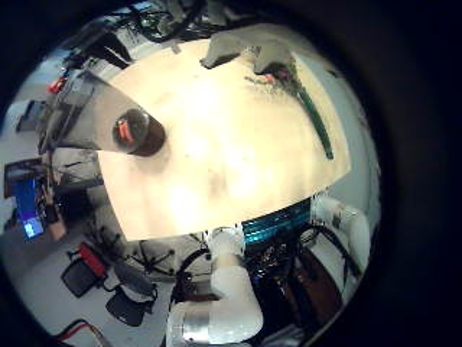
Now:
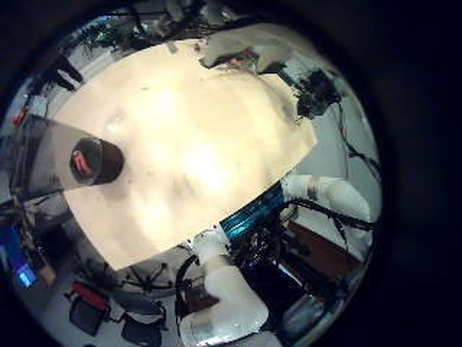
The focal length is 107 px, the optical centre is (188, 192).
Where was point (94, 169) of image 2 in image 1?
[136, 139]
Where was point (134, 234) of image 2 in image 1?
[157, 211]
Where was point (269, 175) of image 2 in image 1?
[302, 189]
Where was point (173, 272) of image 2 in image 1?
[178, 261]
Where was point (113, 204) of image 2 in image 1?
[145, 177]
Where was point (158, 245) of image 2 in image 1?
[178, 227]
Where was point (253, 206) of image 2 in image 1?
[278, 216]
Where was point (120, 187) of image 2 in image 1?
[156, 162]
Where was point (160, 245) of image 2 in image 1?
[180, 227]
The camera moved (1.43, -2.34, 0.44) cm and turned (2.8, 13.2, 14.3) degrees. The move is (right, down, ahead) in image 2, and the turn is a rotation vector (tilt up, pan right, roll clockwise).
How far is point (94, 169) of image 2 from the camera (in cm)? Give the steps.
Same point in image 1: (136, 139)
Lens distortion: too large to triangulate
Estimated depth ≈ 17.0 cm
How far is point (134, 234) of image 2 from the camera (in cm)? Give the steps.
Same point in image 1: (157, 211)
Lens distortion: too large to triangulate
Estimated depth ≈ 30.8 cm
